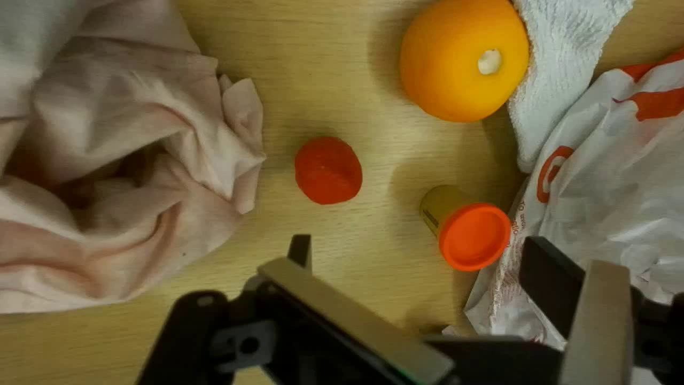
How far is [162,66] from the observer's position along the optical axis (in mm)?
191

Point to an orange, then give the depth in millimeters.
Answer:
(460,58), 208 millimeters

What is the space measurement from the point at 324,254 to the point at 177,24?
19.2 cm

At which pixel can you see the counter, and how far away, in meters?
[256, 43], 0.239 meters

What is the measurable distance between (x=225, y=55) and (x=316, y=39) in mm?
57

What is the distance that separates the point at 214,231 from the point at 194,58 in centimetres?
9.5

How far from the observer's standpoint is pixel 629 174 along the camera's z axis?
27.7 centimetres

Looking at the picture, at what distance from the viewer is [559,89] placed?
0.873ft

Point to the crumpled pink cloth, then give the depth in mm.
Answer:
(161, 197), 207 mm

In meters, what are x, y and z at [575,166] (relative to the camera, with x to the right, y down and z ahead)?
(0.165, -0.020, 0.280)

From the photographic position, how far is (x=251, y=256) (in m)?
0.299

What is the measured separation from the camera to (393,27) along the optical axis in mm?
253

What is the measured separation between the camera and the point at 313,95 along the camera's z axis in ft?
0.852

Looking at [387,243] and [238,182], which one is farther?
[387,243]

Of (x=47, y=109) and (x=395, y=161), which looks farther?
(x=395, y=161)

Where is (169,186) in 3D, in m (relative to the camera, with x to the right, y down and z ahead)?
(-0.096, -0.005, 0.217)

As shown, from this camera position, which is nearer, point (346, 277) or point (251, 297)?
point (251, 297)

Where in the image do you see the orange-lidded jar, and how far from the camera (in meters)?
(465, 228), 0.270 meters

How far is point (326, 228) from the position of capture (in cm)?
30.4

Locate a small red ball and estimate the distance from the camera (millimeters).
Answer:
[327, 170], 237 millimeters

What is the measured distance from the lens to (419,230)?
0.325 metres

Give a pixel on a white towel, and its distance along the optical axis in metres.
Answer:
(552, 63), 0.245 metres

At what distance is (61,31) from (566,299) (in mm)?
191
